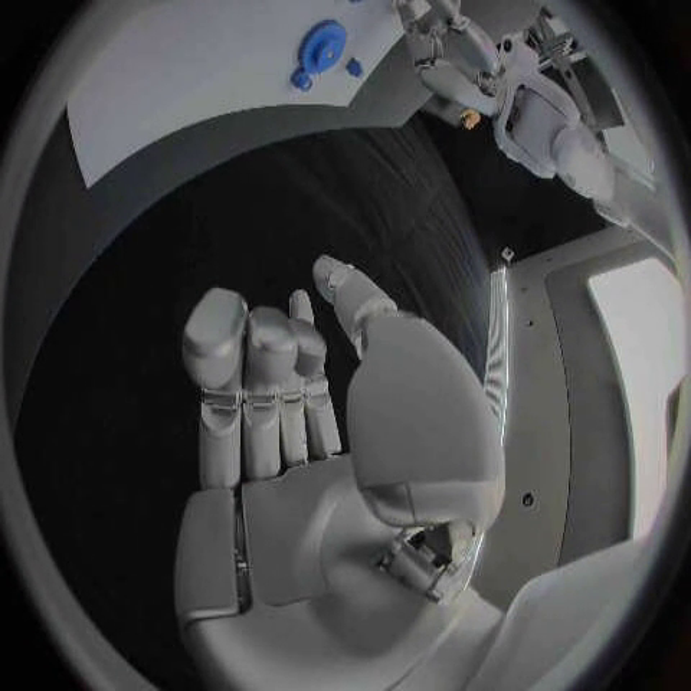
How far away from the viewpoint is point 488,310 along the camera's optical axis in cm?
192.2

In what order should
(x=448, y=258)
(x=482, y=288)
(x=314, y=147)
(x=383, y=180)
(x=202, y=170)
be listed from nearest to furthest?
(x=202, y=170)
(x=314, y=147)
(x=383, y=180)
(x=448, y=258)
(x=482, y=288)

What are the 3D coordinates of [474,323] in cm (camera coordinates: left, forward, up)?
(-125.2, 155.1, 16.8)

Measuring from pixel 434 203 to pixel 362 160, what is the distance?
2.668 feet

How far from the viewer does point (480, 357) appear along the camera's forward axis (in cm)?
157.2

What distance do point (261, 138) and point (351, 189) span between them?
773 mm

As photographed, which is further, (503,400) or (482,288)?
(482,288)

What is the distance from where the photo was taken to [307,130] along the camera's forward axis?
259 mm

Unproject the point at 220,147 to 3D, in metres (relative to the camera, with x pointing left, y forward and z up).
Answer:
(0.144, 0.162, 0.192)

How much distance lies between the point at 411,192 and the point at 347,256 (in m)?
0.840

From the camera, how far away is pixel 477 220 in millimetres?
2030

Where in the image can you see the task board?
(218, 74)

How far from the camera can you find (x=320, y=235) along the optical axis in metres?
0.725

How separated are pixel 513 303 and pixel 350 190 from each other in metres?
2.233

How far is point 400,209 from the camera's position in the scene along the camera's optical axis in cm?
106.5

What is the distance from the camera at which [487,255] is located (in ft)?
7.193

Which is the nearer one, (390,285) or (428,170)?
(390,285)

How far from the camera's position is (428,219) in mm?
1256
